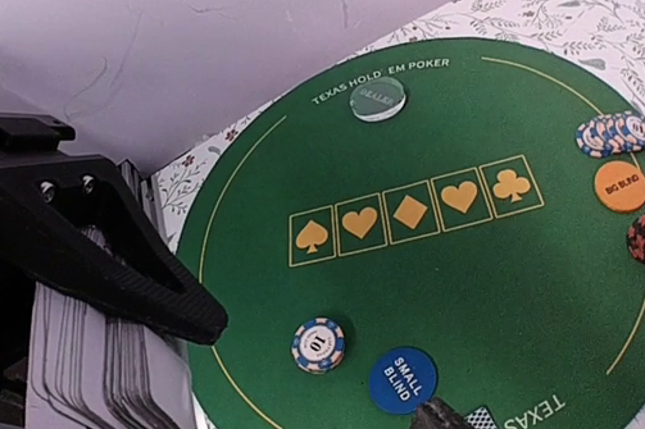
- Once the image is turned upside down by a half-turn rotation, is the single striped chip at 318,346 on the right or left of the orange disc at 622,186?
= right
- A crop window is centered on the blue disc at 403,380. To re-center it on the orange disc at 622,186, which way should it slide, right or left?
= right
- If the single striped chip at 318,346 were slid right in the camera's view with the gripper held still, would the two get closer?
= no
